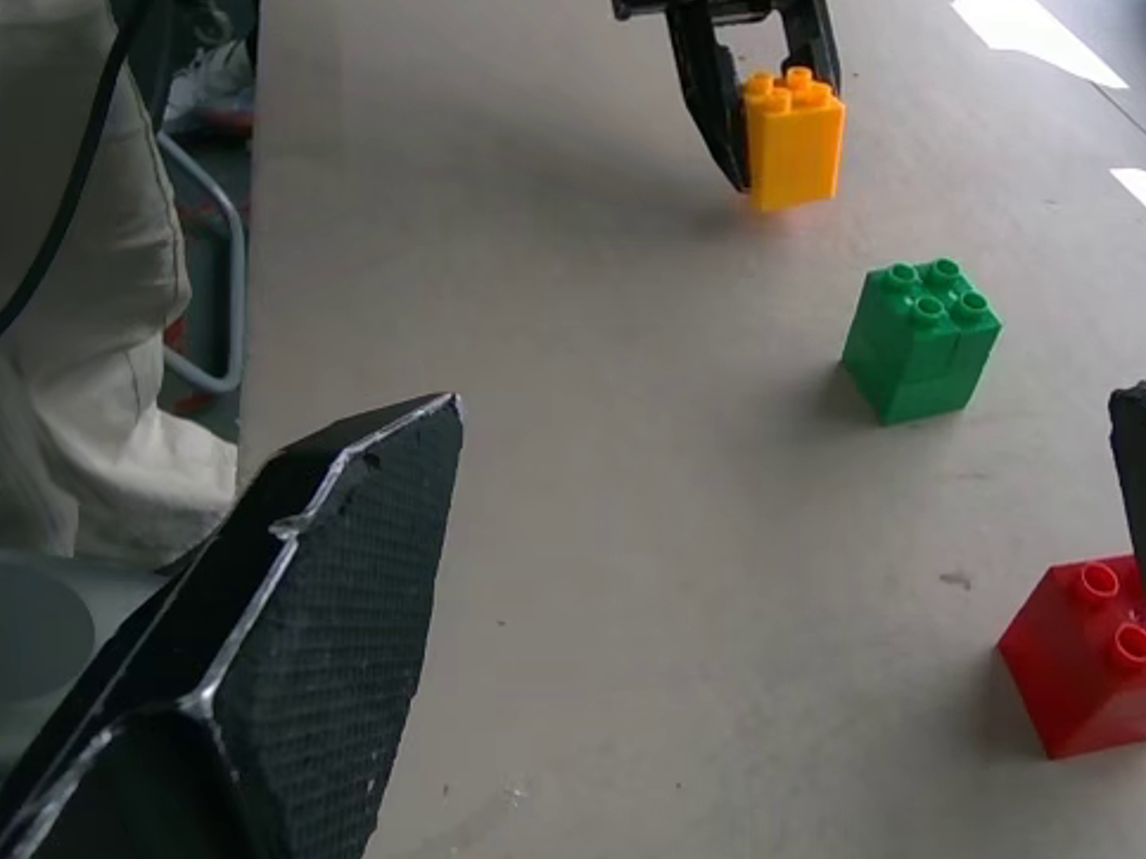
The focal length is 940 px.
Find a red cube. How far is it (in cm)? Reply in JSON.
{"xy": [1092, 653], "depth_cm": 19.8}
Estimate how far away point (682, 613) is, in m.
0.231
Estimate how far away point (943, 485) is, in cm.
26.8
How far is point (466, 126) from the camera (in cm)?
36.6
